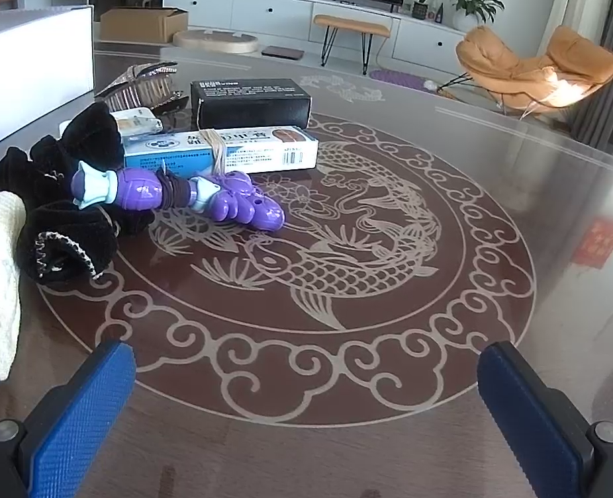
Of the spot at pixel (365,356) and the spot at pixel (88,73), the more remote from the camera is the spot at pixel (88,73).
Of the purple toy at (177,194) and the spot at pixel (355,456), the more remote from the camera is the purple toy at (177,194).
Of the spot at pixel (535,159) and the spot at pixel (266,38), the more remote from the camera is the spot at pixel (266,38).
